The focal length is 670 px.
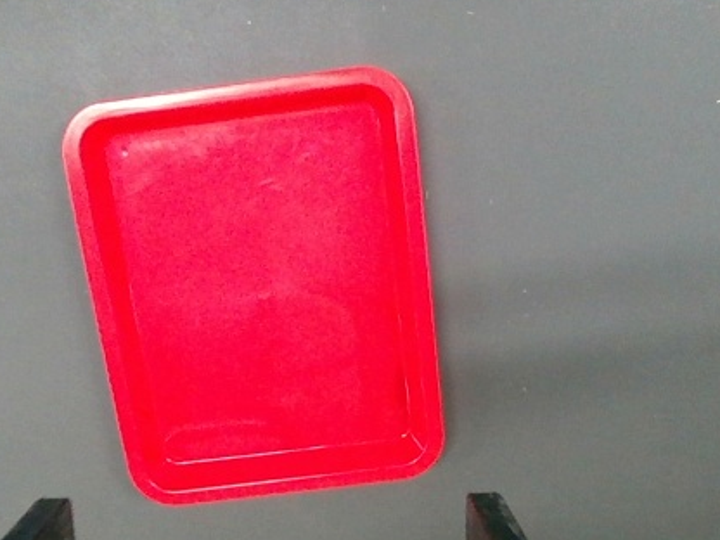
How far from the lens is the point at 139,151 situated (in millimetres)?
520

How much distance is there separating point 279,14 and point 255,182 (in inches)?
5.04

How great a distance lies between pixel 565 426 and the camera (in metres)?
0.593

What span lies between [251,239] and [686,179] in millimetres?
352

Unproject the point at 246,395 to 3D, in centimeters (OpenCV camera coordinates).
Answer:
(-9.8, 10.7, 56.7)

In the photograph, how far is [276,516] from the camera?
1.945 feet

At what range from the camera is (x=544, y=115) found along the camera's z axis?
53.8cm

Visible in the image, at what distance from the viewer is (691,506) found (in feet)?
2.020

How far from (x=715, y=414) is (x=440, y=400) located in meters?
0.246

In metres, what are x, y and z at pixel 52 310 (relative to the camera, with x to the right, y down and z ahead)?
(-0.257, 0.034, 0.543)

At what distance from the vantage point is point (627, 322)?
57.7 centimetres

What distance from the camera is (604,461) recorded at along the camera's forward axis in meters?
0.601

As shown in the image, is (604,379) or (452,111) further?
(604,379)

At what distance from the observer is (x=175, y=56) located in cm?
51.0

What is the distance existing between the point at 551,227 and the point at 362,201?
0.509 feet

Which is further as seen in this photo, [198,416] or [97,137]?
[198,416]

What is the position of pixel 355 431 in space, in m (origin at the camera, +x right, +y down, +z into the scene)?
(-0.004, 0.141, 0.581)

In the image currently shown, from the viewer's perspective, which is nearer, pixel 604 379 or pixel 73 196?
pixel 73 196

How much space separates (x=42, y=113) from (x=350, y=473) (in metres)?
0.385

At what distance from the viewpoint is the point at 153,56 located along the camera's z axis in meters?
0.509

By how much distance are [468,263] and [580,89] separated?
0.161 meters
